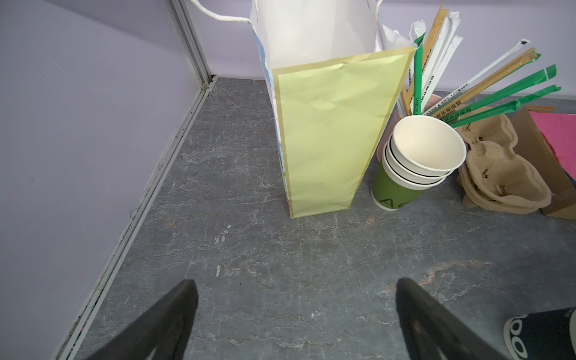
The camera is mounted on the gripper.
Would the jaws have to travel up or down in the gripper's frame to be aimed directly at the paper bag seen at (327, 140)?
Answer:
up
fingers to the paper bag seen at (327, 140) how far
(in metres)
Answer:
0.150
